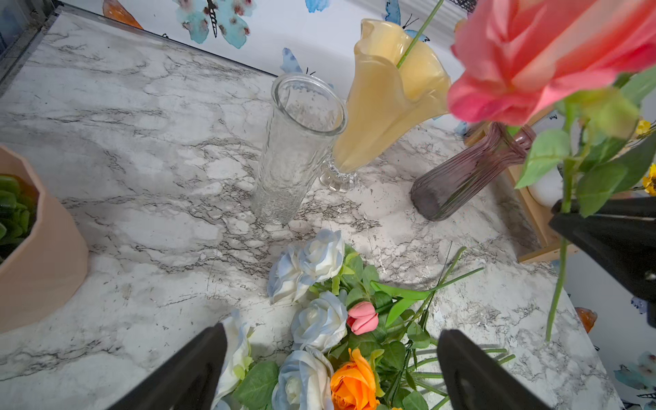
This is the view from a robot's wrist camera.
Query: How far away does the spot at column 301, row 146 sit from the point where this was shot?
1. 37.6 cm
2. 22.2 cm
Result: 2
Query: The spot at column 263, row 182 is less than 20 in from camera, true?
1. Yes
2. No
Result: 1
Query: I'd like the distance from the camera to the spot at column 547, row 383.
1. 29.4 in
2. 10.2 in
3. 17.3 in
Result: 3
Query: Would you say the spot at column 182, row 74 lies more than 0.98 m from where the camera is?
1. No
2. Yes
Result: 1
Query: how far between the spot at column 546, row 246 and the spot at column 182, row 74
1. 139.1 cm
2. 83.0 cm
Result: 2
